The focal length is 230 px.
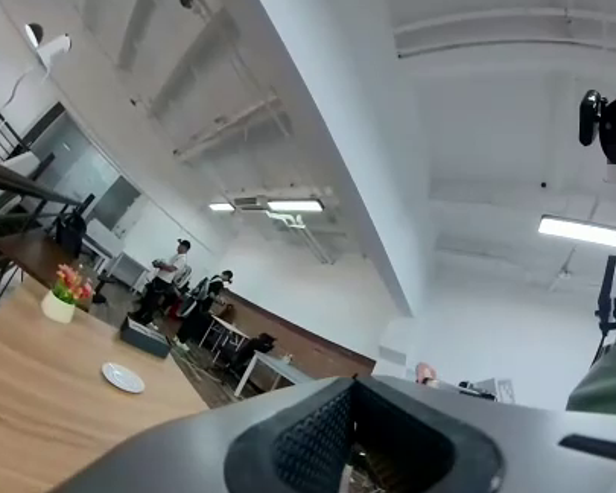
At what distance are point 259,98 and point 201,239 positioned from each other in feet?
15.159

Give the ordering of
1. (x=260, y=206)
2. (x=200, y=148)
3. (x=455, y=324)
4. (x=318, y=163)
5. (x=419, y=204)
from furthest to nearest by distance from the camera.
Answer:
(x=200, y=148) → (x=260, y=206) → (x=455, y=324) → (x=419, y=204) → (x=318, y=163)

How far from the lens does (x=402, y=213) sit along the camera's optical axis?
6.610ft

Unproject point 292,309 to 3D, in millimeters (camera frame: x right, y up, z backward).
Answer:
(-309, -1212, -4355)

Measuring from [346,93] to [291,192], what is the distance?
298.8cm

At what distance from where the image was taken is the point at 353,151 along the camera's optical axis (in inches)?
53.32

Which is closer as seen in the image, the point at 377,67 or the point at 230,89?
the point at 377,67

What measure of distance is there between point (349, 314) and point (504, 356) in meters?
2.375

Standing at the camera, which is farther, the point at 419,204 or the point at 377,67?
the point at 419,204

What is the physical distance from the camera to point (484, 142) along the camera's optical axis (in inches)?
68.61

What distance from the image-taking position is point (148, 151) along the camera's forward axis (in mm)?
5336

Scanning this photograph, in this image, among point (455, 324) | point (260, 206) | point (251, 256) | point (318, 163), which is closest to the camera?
point (318, 163)

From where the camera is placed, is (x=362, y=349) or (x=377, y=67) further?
(x=362, y=349)

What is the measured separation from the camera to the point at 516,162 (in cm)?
164.8

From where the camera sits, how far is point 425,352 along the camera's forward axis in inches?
101.18

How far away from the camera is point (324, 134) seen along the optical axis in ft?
3.971

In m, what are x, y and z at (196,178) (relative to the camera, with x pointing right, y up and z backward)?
(-3.139, 1.895, -6.237)

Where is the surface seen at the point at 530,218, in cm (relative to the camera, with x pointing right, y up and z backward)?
(241.8, 35.4, -182.9)

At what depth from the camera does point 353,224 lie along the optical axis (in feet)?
5.846

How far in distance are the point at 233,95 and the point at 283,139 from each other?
3.559 ft

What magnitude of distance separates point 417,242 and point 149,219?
6239 millimetres

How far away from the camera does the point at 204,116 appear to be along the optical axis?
4000 mm

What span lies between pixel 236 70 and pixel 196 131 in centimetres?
222.6
